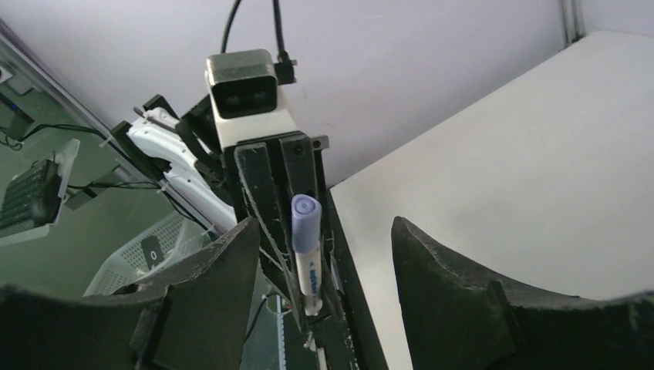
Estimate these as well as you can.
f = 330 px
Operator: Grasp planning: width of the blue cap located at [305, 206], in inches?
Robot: about 0.5 in
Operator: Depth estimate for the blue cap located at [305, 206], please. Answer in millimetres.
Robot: about 144 mm
